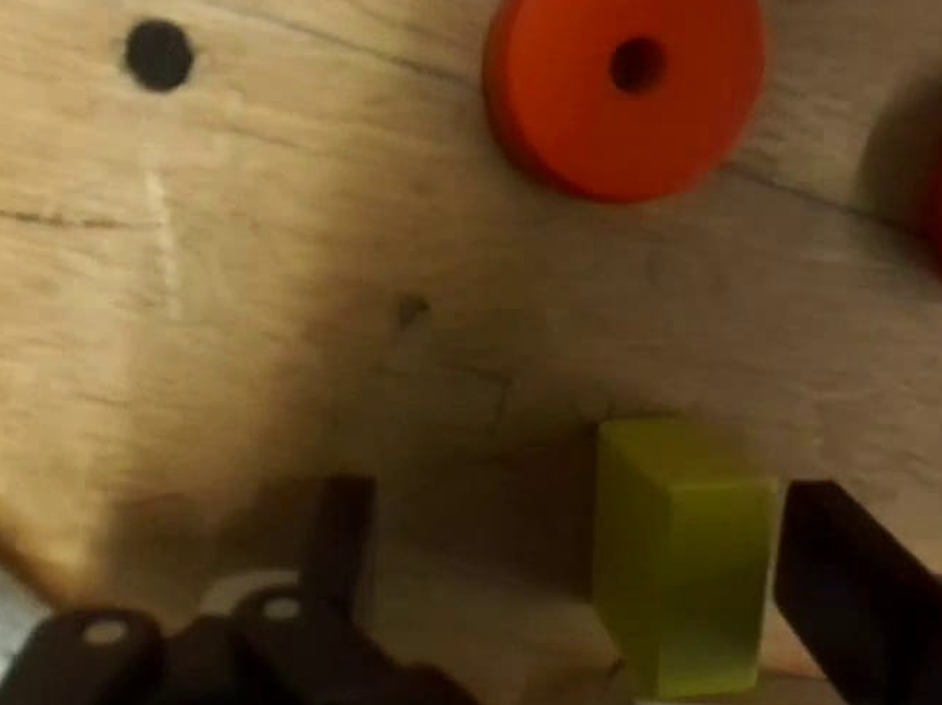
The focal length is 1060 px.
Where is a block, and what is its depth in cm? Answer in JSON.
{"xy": [683, 531], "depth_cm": 13.3}
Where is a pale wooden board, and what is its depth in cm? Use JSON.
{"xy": [68, 276], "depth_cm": 14.2}
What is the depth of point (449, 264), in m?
0.148
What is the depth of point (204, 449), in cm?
15.1
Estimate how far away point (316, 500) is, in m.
0.156
